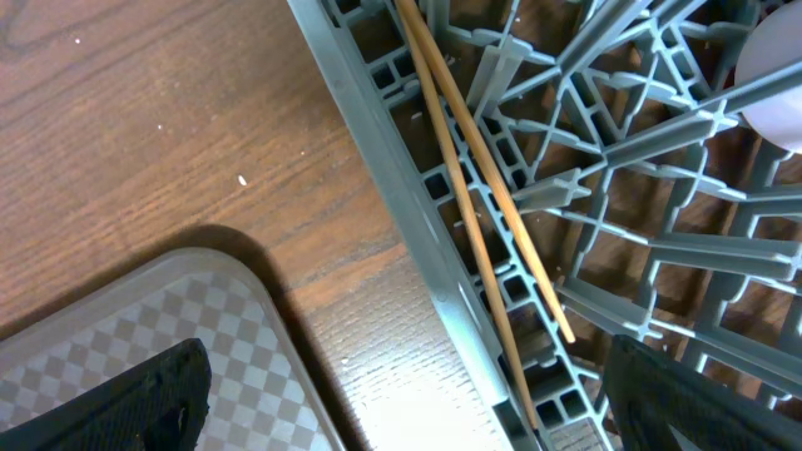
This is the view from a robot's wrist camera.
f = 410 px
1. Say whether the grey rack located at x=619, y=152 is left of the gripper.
No.
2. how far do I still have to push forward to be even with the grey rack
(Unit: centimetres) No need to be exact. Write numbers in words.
Twelve centimetres.
